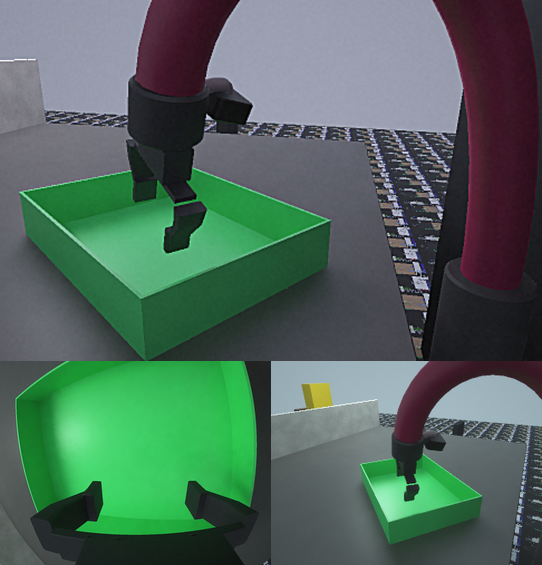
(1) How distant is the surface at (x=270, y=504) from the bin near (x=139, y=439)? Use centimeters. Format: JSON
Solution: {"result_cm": 23.0}
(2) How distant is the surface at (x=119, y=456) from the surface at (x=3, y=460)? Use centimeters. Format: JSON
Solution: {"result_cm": 44.5}
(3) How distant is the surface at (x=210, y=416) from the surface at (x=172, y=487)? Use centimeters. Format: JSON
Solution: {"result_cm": 10.4}
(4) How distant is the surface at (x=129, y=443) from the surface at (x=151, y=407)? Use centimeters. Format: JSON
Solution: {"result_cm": 5.6}
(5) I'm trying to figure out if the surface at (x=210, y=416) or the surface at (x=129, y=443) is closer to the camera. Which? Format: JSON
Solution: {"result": "surface at (x=210, y=416)"}
